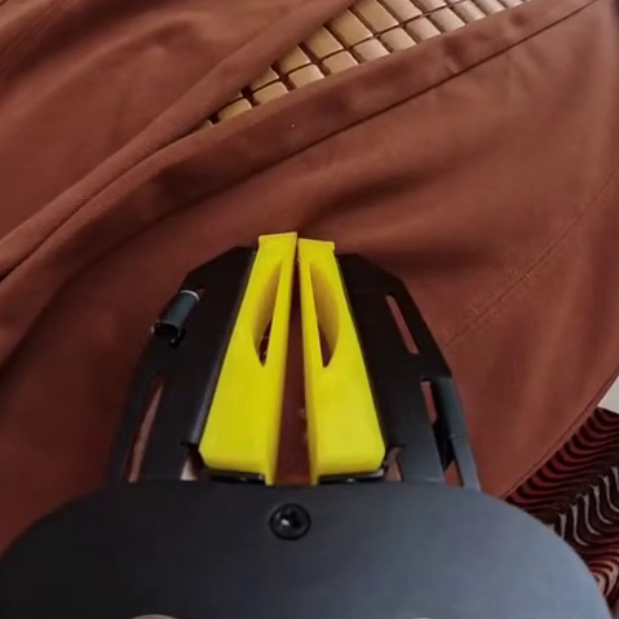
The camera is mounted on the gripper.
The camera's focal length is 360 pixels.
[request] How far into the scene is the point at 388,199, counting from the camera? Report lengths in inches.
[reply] approx. 5.9 inches
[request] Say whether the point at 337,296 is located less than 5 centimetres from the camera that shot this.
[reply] no
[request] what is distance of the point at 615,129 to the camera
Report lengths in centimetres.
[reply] approx. 15.8 centimetres
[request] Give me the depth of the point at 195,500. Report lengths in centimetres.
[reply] approx. 5.4 centimetres
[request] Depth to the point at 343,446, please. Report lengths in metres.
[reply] approx. 0.069 metres
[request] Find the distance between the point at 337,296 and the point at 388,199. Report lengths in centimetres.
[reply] approx. 7.1 centimetres
